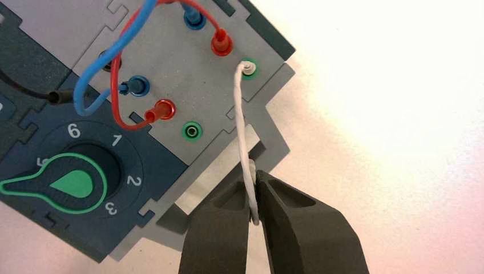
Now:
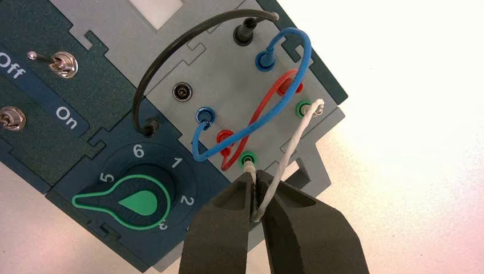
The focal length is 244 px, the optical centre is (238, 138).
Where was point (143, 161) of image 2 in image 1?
[80, 142]
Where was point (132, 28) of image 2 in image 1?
out of view
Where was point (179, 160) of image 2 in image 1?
[119, 137]
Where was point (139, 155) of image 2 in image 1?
[75, 135]
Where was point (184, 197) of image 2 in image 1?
[130, 178]
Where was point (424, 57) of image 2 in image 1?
[395, 11]
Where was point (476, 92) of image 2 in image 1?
[458, 45]
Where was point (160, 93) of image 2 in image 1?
[86, 65]
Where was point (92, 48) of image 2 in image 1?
[5, 21]
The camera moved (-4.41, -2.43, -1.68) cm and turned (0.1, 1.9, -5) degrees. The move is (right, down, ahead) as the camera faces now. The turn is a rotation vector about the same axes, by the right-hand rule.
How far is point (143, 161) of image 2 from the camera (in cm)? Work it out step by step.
Match in image 1: (80, 142)
Lens distortion: small
Corrected for the turn = (80, 142) rotated by (-0.1, -1.9, 5) degrees = (69, 128)
Disparity in x = 69 - 143 = -74 px
Pixels from centre = 69 - 238 = -169 px
Depth = (focal length * move right - pixels from centre * move ahead) / disparity = (244 * (-4.41) - (-169) * (-1.68)) / (-74) = (-1076.04 - 283.92) / (-74) = -1359.96 / (-74) = 18.4 cm
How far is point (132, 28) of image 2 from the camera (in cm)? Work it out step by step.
Match in image 1: out of view, so can't triangulate
Estimated depth ~ 15.8 cm
